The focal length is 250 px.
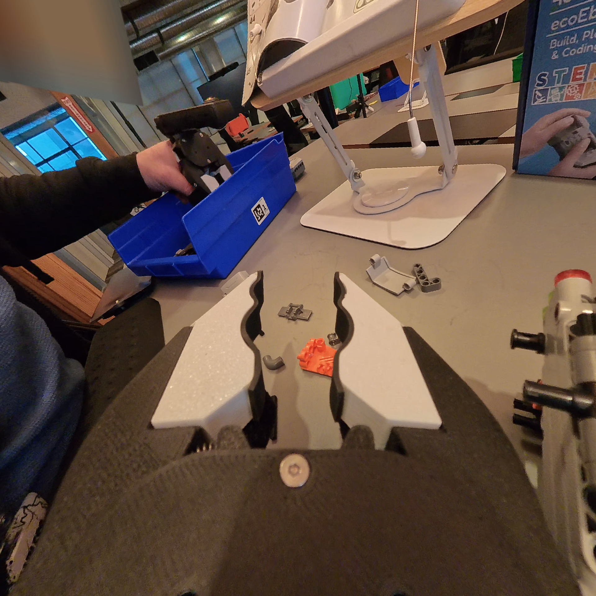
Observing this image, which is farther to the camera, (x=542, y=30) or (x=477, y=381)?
(x=542, y=30)

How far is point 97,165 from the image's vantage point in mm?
393

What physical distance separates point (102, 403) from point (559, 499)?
0.318 meters

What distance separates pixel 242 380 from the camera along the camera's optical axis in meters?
0.072

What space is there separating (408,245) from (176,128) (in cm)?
37.0

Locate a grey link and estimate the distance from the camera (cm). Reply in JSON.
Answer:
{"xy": [295, 312], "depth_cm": 25.0}

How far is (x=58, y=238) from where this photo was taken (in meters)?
0.411

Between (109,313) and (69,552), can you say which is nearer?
(69,552)

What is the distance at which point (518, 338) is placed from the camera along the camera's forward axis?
0.284ft

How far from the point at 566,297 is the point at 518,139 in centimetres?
28.2

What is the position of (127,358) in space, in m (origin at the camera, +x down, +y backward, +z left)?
(0.068, -0.285, 0.194)

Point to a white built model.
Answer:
[567, 387]

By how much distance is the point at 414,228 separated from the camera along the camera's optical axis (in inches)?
10.74

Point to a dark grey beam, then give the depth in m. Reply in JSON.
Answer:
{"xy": [425, 278], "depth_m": 0.213}

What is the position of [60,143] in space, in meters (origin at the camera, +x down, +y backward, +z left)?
(-2.857, -4.617, 4.376)

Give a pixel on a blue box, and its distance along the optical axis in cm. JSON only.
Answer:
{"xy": [561, 97], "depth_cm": 20.9}

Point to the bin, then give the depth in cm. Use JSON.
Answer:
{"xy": [225, 222], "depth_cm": 35.3}

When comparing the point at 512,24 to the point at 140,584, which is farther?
the point at 512,24

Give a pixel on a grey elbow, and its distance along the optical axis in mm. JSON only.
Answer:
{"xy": [273, 362], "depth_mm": 215}

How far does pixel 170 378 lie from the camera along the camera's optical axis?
72mm

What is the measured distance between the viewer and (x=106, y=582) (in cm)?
3.7

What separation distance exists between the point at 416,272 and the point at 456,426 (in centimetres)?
18.3

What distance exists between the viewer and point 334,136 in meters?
0.339
